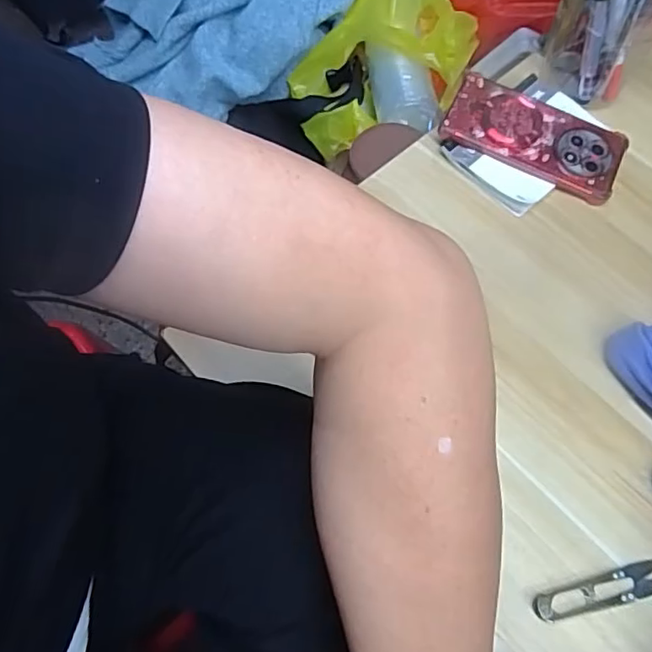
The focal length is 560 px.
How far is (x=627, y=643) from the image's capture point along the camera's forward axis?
0.388m

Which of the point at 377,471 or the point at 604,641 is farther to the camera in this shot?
the point at 604,641

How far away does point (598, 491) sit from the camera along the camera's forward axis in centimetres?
42.4

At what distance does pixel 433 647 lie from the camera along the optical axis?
232 millimetres

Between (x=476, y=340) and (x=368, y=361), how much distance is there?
4.7 cm

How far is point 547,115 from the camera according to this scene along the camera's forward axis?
53.3 centimetres

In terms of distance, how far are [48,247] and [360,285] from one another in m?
0.108

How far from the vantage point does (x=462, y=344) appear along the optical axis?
0.224m

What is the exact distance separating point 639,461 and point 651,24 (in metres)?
0.378

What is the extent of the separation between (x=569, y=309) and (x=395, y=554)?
1.082 ft

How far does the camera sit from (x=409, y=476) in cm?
21.8

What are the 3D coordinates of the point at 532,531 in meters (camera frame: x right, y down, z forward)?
(0.148, 0.147, 0.412)

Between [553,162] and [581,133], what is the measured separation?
0.139 feet

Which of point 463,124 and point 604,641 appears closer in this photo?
point 604,641

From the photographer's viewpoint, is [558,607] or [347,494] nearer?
[347,494]

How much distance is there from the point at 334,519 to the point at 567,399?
285 millimetres

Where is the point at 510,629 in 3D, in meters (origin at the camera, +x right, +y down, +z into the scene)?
(0.123, 0.203, 0.387)

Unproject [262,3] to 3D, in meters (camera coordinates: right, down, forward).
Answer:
(-0.076, -0.383, 0.651)

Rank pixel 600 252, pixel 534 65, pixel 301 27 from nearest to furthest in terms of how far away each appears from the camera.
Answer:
pixel 600 252 → pixel 534 65 → pixel 301 27

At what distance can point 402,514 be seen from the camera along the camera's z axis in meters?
0.221

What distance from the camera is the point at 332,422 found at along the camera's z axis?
0.232 meters

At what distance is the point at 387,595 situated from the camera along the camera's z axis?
0.228 m

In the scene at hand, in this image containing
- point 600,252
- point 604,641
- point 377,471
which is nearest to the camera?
point 377,471
